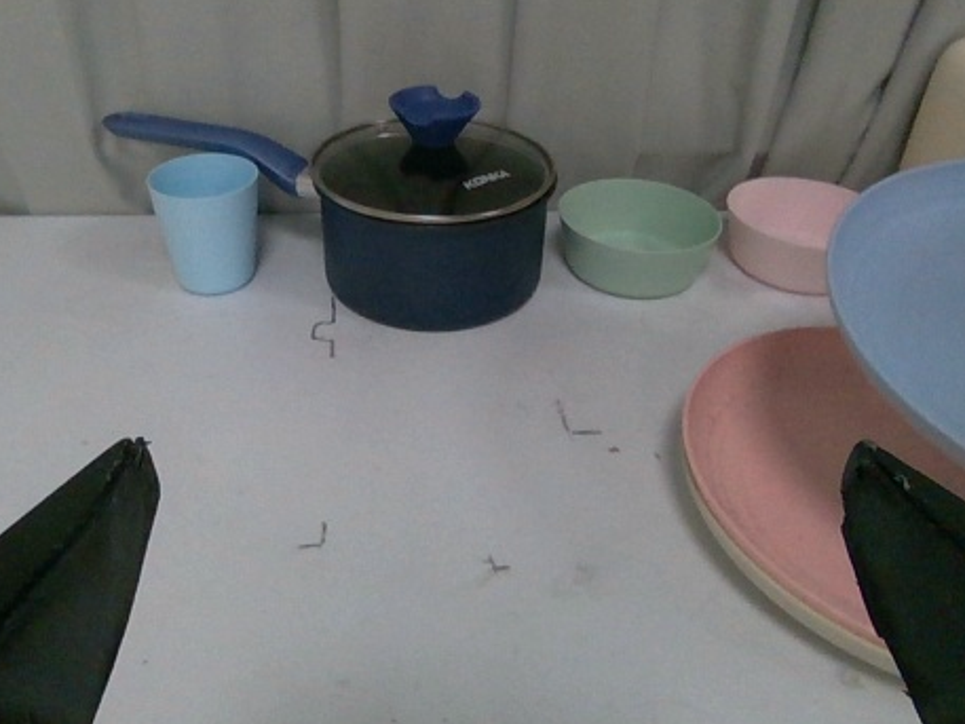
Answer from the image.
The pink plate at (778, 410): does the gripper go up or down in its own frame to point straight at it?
Down
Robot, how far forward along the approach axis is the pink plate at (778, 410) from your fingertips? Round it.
30cm
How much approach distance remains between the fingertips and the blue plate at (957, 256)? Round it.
28cm
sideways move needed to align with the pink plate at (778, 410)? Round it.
Right by 21cm
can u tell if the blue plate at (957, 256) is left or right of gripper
Right
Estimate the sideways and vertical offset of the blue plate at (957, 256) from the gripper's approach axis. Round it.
Right by 26cm / down by 13cm
